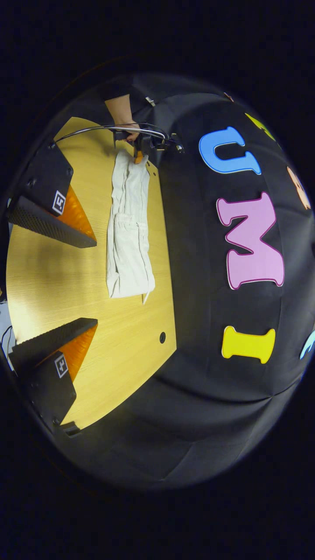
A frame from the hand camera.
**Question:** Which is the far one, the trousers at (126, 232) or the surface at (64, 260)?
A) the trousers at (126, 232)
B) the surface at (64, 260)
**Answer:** A) the trousers at (126, 232)

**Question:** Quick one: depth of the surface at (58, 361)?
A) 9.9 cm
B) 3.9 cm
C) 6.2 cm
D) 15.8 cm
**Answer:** C) 6.2 cm

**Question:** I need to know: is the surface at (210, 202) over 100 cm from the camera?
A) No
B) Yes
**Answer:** A) No

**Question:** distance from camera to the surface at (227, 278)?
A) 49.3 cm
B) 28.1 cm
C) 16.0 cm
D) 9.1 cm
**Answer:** A) 49.3 cm

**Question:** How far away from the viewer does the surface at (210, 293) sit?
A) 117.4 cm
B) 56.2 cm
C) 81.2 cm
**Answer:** B) 56.2 cm

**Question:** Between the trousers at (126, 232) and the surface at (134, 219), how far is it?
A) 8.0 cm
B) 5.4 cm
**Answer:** A) 8.0 cm

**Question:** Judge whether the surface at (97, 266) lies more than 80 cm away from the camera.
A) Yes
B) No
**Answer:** B) No

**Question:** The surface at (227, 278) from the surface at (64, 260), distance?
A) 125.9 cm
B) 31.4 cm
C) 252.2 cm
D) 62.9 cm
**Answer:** D) 62.9 cm

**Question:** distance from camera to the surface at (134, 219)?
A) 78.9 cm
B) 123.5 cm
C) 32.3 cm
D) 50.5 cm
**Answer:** D) 50.5 cm

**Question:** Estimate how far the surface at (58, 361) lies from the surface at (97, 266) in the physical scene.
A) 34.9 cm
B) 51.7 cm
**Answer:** A) 34.9 cm

